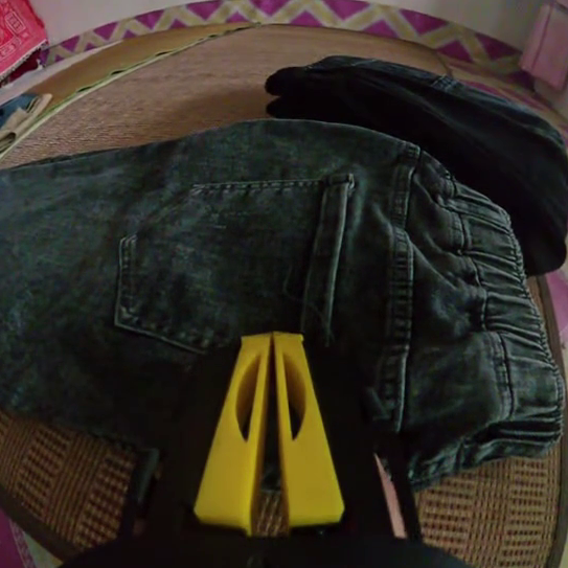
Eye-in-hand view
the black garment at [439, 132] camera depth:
28.3 cm
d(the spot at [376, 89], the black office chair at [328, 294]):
No black office chair in view
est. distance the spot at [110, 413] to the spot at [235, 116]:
47.8 cm
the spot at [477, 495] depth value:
14.6 cm
